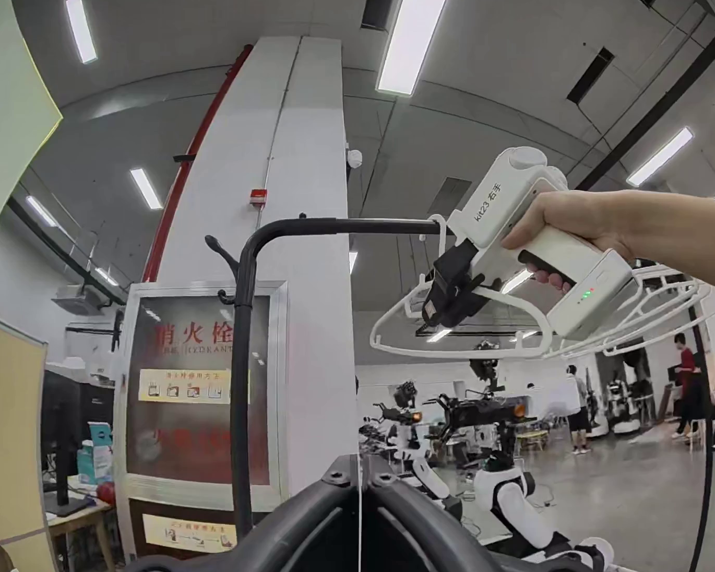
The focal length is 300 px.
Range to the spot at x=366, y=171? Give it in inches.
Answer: 158.0 in
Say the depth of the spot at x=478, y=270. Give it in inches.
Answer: 12.2 in
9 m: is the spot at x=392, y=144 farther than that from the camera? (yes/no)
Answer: no
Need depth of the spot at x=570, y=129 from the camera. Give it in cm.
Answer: 356.5 cm
